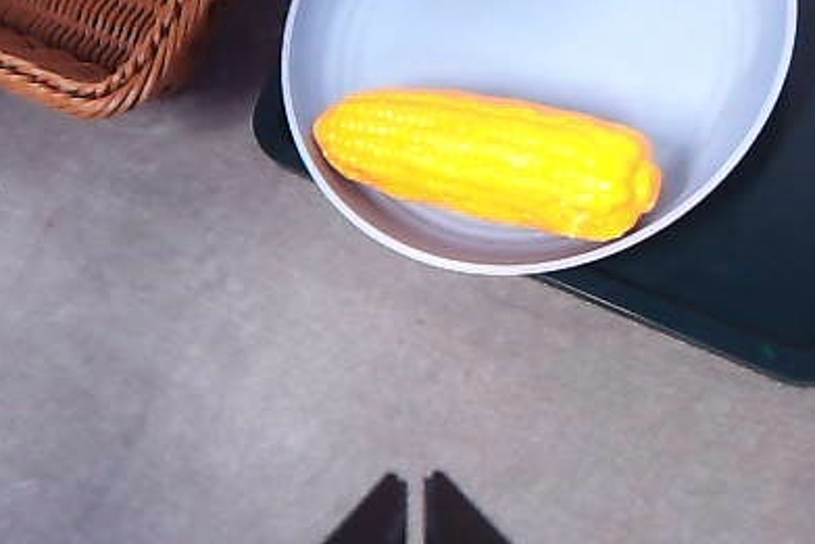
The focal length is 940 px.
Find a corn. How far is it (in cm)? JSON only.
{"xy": [557, 171], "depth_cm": 32.2}
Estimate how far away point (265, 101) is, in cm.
41.9
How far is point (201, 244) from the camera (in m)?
0.415
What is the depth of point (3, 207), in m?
0.450
